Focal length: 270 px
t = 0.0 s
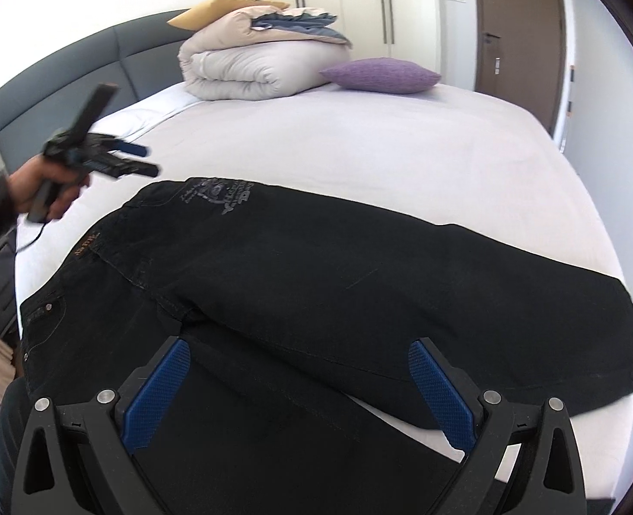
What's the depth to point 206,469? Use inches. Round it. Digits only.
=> 6
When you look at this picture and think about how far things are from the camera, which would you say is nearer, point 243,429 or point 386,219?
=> point 243,429
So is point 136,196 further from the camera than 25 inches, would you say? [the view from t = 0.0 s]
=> no
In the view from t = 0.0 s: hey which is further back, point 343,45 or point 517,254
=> point 343,45
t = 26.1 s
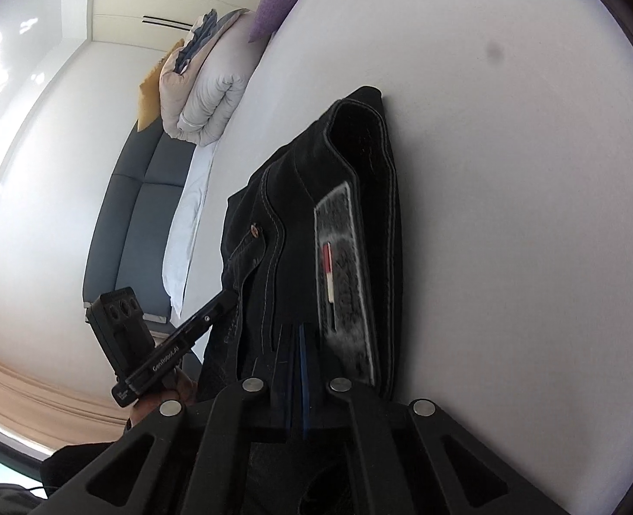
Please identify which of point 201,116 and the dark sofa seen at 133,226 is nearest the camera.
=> point 201,116
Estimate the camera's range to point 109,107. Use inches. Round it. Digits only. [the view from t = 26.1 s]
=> 58
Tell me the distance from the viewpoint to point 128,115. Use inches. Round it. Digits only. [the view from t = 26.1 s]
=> 62
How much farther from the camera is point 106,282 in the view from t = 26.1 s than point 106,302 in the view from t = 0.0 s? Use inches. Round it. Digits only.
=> 43
